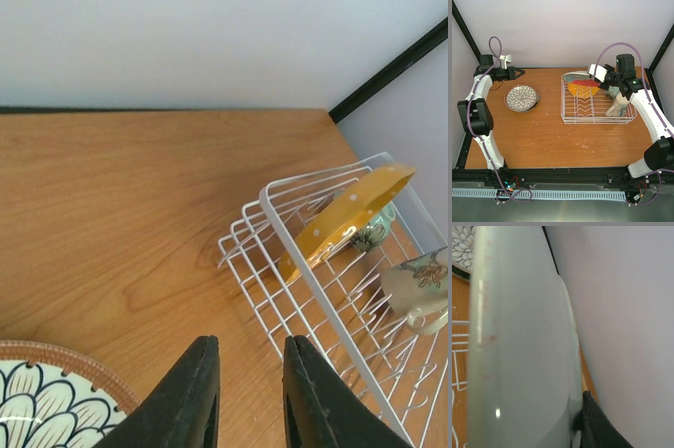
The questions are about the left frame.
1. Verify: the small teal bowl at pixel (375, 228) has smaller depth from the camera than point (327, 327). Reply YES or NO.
NO
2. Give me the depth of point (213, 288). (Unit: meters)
0.39 meters, roughly.
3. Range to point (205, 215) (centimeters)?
Maybe 43 centimeters.
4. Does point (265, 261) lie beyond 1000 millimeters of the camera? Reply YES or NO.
NO
